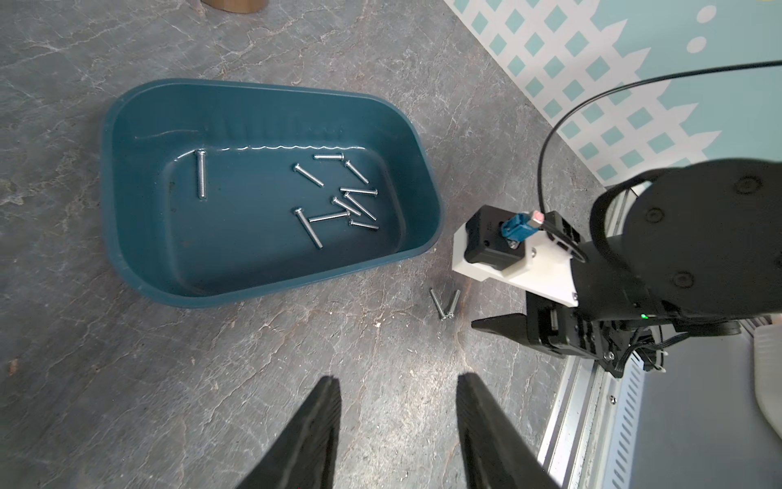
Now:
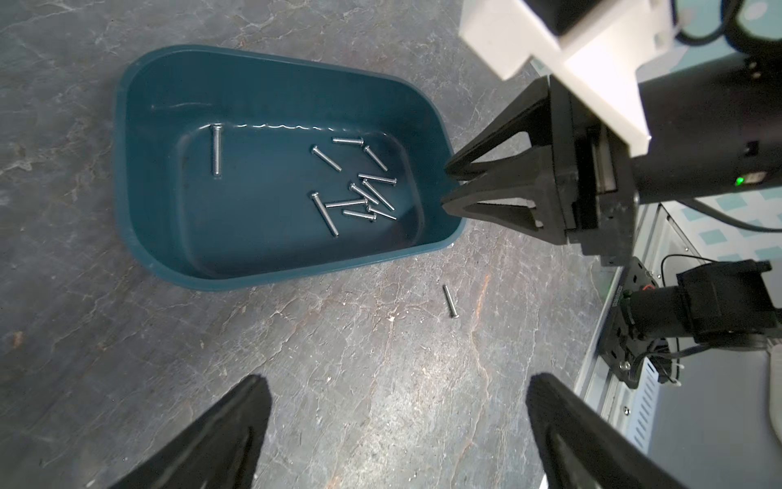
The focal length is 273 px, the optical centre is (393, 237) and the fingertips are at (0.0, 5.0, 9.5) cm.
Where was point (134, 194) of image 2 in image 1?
[122, 222]
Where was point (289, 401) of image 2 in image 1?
[280, 411]
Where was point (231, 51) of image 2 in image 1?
[213, 82]
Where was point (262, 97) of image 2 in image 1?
[244, 121]
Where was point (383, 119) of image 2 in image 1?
[362, 134]
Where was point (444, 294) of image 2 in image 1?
[430, 297]
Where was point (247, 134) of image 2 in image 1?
[230, 157]
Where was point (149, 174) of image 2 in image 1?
[136, 201]
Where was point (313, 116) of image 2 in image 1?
[294, 136]
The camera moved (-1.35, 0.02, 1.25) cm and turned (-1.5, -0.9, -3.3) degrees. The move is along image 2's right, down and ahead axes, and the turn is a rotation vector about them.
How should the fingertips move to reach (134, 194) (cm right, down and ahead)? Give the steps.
In image 1: (122, 222)
Lens distortion: small
Without the rotation = (122, 222) rotated by (1.5, 0.9, 3.3) degrees = (131, 200)
Shift in y = 200 - 194 = 6 px, too small to triangulate
Estimated depth ≈ 15.1 cm
Right of the camera ≈ -14.4 cm
Down from the camera ≈ -2.2 cm
From the fingertips = (right, down, depth) - fingertips = (-14.4, -2.2, 15.1) - (0.0, 5.0, 9.5) = (-14.4, -7.2, 5.6) cm
Between the fingers? no
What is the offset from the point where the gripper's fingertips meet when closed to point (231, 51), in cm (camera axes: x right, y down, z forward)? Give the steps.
In image 1: (213, 82)
Lens distortion: small, but non-square pixels can throw off triangulation
Estimated depth ≈ 19.5 cm
Right of the camera ≈ -11.7 cm
Down from the camera ≈ -12.4 cm
From the fingertips = (right, down, depth) - fingertips = (-11.7, -12.4, 19.5) - (0.0, 5.0, 9.5) = (-11.7, -17.4, 10.0) cm
Between the fingers? no
